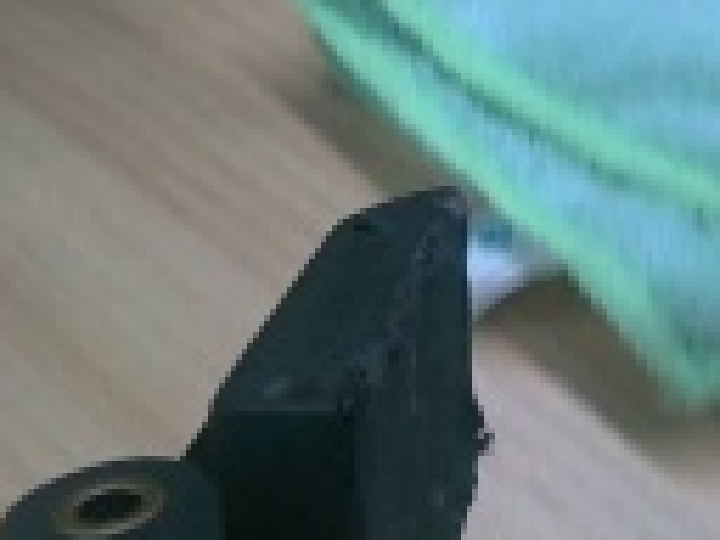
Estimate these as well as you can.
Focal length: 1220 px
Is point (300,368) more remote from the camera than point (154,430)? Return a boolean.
False
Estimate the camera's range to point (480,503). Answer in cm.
~16.6 centimetres.
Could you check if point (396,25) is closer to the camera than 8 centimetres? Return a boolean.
False
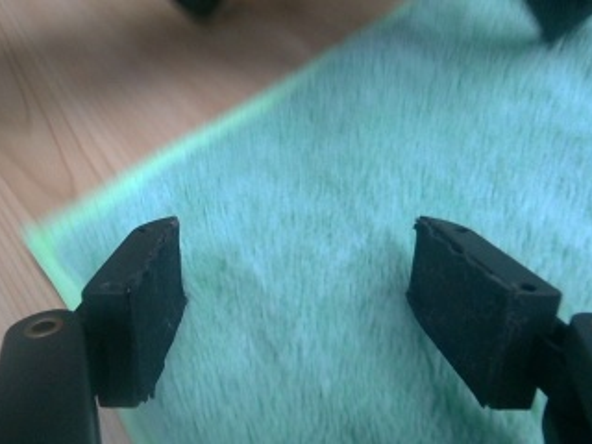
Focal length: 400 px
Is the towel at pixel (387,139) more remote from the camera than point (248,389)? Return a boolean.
True
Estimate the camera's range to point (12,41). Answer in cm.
~16.4 centimetres.
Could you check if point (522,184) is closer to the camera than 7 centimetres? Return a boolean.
False
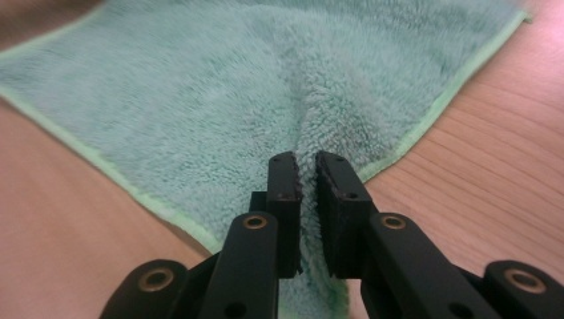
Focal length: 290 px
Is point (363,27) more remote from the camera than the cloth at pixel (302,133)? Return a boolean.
True
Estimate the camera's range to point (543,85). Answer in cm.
~14.1 centimetres.
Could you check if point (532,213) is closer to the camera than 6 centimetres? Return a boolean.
False
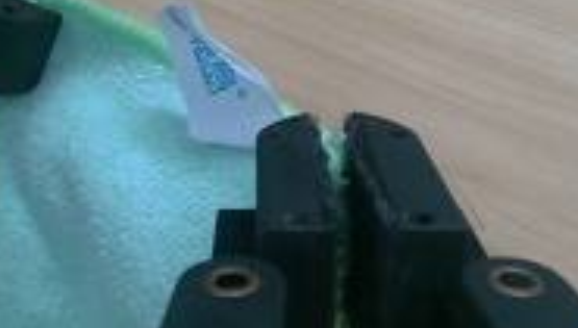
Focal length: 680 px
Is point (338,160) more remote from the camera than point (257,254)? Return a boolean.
True
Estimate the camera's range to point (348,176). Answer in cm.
~9.6 centimetres.
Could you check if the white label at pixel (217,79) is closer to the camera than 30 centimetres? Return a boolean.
True
